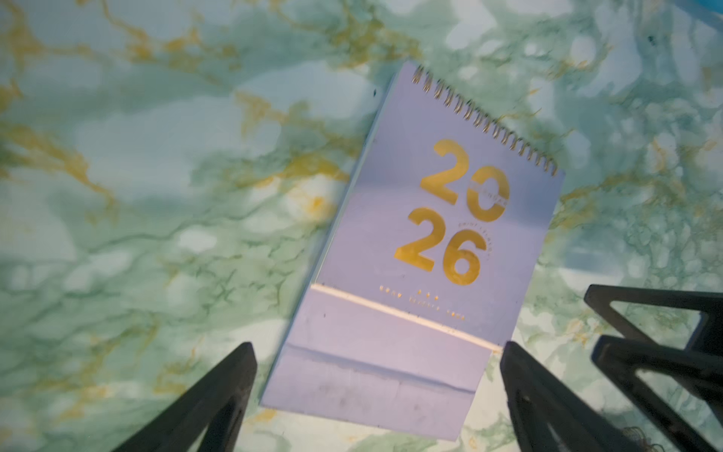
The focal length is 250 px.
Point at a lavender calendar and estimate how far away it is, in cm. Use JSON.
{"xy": [412, 297], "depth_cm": 17.7}
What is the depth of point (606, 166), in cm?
22.7
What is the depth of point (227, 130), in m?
0.139
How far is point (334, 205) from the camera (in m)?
0.158
